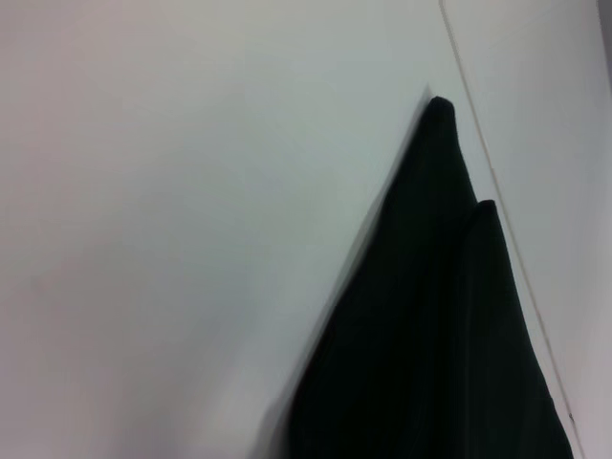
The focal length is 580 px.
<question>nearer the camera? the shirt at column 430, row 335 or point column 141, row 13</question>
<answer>Point column 141, row 13, I think.</answer>
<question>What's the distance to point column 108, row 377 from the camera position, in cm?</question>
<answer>Approximately 12.8 cm.</answer>
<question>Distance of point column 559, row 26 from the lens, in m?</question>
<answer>It's 0.571 m away.</answer>
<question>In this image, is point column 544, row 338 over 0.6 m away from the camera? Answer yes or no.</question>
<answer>No.</answer>
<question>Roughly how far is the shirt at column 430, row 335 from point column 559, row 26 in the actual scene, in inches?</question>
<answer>Just about 17.9 in.</answer>
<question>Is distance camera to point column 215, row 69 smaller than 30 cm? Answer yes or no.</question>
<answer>Yes.</answer>
